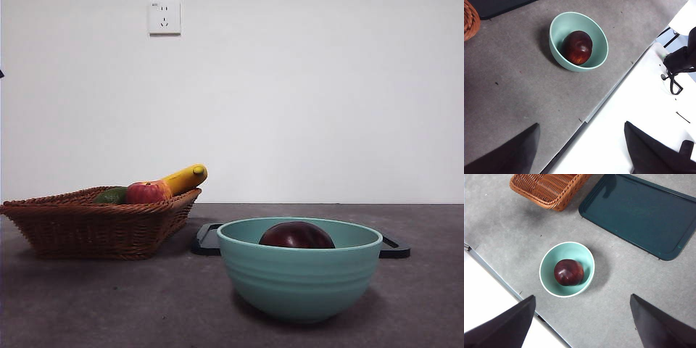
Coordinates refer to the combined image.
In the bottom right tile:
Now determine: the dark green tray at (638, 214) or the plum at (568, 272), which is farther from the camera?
dark green tray
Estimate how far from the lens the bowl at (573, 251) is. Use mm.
376
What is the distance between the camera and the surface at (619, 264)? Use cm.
36.5
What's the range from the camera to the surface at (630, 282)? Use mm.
346
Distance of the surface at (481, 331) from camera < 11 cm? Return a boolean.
true
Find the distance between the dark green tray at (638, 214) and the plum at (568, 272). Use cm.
21.9
